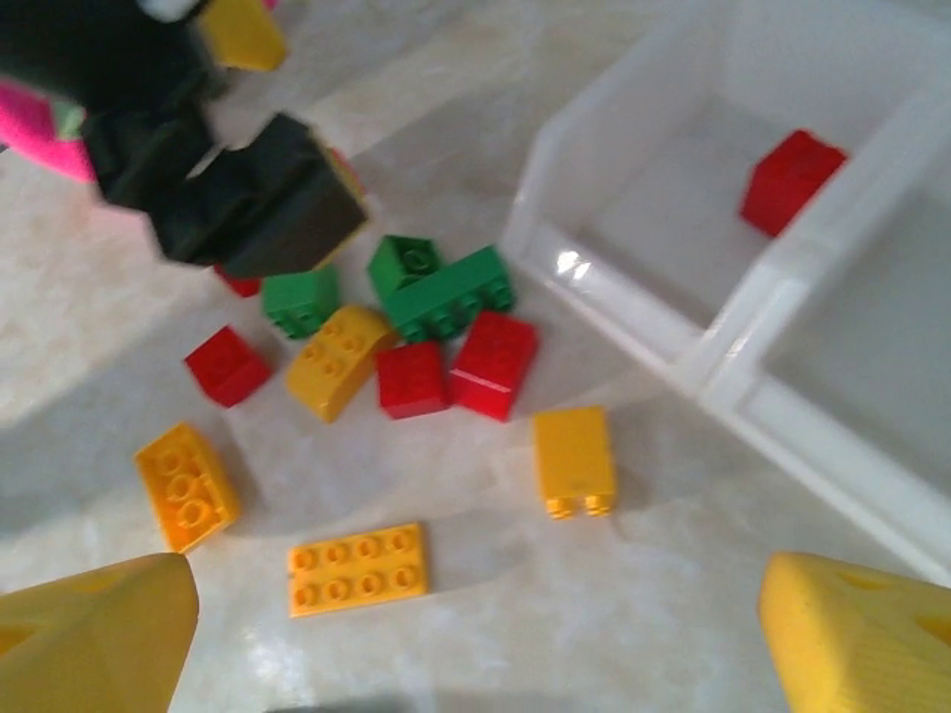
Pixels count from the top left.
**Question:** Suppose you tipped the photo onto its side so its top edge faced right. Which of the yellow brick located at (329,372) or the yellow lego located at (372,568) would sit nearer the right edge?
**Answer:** the yellow brick

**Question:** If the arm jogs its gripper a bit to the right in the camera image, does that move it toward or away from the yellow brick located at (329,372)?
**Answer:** away from

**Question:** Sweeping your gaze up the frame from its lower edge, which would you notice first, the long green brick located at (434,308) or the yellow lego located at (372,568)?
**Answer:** the yellow lego

